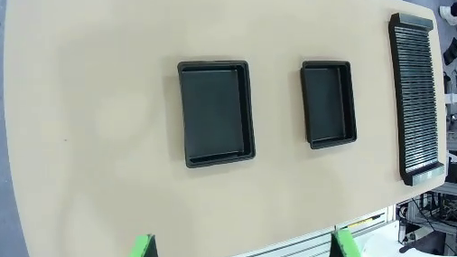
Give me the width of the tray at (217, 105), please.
About 12.8 centimetres.
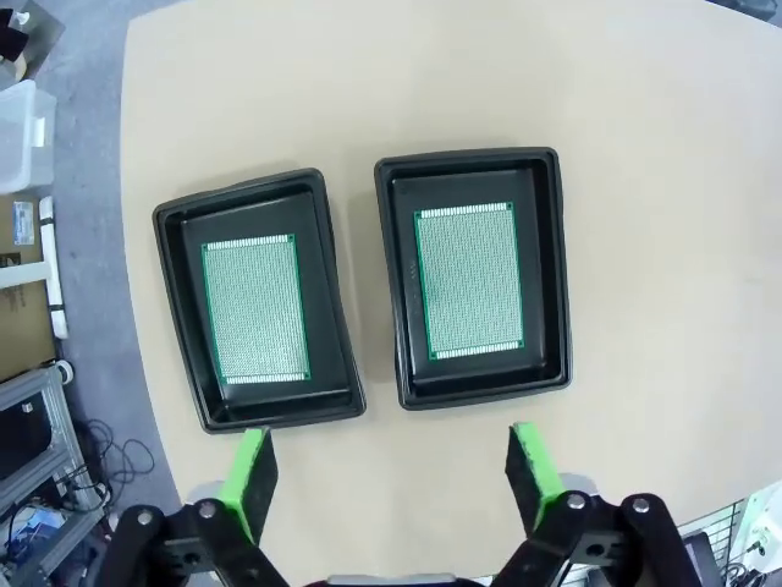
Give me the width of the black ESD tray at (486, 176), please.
About 13.4 centimetres.
